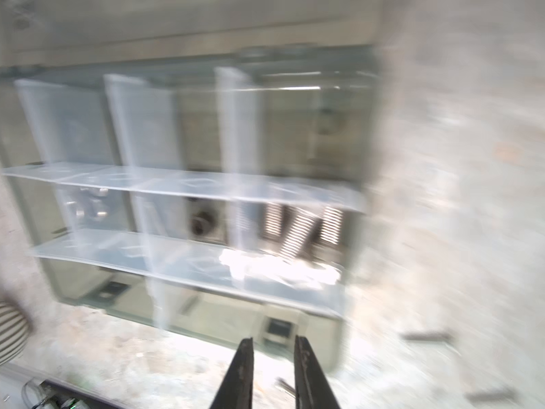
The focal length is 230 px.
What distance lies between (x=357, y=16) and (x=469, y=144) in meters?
0.100

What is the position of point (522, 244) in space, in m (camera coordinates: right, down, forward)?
(0.168, 0.025, 0.151)

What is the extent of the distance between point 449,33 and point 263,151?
12.6 cm

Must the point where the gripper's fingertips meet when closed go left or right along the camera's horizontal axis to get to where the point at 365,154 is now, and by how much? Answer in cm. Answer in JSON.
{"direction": "right", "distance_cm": 6.5}

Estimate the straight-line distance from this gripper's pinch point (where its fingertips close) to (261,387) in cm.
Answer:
23.4

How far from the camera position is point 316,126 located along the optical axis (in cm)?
16.5

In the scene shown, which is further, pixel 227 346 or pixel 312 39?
pixel 227 346

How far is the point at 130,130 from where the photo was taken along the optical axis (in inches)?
6.05

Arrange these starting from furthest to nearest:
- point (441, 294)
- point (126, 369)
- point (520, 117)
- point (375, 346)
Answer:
point (126, 369), point (375, 346), point (441, 294), point (520, 117)

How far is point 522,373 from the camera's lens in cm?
17.5

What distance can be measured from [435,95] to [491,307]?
0.152 metres

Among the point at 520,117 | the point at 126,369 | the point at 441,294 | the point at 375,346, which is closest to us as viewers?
the point at 520,117

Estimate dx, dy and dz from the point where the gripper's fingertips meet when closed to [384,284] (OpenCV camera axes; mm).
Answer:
(94, 6, 95)

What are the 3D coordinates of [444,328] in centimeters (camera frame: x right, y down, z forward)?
(14.3, 9.6, 18.3)

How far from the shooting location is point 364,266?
0.612 ft

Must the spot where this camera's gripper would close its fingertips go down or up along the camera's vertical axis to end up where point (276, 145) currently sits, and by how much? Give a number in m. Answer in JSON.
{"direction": "up", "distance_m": 0.097}

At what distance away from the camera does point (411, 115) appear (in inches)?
5.84

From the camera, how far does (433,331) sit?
18.6 cm

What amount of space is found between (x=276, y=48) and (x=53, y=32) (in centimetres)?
19.3

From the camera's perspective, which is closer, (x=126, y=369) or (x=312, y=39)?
(x=312, y=39)

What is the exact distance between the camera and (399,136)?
0.504ft

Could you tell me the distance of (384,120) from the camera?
153 millimetres

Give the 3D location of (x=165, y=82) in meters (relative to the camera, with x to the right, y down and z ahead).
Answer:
(-0.084, -0.089, 0.186)

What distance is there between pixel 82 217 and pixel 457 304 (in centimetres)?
35.0

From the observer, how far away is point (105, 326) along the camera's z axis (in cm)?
32.3

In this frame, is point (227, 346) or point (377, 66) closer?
point (377, 66)
